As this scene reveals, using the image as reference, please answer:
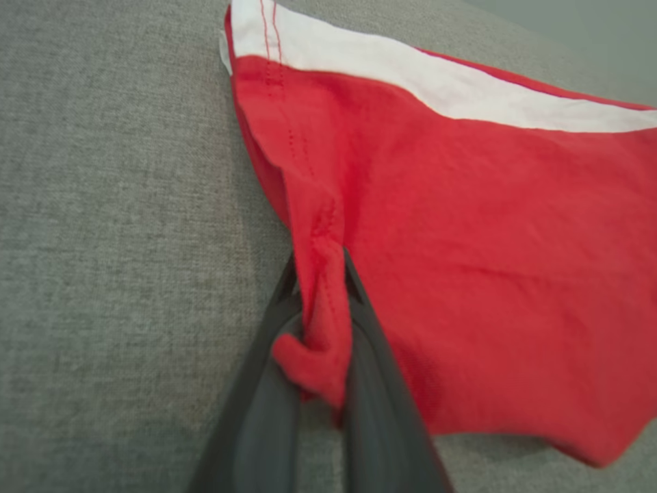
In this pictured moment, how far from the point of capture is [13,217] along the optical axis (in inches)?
3.16

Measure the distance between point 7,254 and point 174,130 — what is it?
0.06 meters

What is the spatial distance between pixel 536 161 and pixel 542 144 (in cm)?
1.2

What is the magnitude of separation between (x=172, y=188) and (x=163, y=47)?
0.215ft

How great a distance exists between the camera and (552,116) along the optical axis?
179 mm

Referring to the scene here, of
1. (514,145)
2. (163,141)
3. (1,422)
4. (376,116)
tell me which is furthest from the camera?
(514,145)

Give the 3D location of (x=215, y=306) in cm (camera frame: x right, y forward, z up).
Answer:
(-3.1, 9.1, -1.7)

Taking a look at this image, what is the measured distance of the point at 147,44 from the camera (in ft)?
0.39

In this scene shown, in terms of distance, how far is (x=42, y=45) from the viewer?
0.340 ft

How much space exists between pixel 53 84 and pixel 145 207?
5.5 centimetres

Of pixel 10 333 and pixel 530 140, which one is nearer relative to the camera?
pixel 10 333

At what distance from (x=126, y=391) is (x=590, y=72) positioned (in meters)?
0.40

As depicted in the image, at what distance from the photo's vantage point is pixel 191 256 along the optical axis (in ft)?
0.31

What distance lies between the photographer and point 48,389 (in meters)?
0.07

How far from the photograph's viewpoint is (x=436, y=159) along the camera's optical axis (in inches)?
5.26

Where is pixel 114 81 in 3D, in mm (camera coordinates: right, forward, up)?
(-74, 108, 57)

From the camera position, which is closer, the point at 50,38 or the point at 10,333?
the point at 10,333

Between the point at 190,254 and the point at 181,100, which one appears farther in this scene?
the point at 181,100

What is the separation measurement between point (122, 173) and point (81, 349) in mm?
51

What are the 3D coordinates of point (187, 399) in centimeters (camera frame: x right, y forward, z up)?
(-3.5, 8.1, -3.8)

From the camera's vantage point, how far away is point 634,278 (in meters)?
0.14

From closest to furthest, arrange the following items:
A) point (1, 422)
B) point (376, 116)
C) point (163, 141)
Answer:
point (1, 422) < point (163, 141) < point (376, 116)

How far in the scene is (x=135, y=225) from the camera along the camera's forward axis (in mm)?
91
